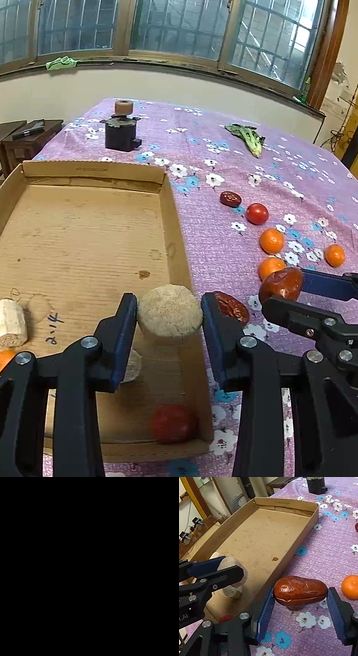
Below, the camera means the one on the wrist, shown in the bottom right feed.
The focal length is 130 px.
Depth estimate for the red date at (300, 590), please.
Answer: 107 mm
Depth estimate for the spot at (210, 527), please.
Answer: 1631 mm
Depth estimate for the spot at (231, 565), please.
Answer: 155 mm
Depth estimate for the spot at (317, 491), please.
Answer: 334 mm
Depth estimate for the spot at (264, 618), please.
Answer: 88 mm
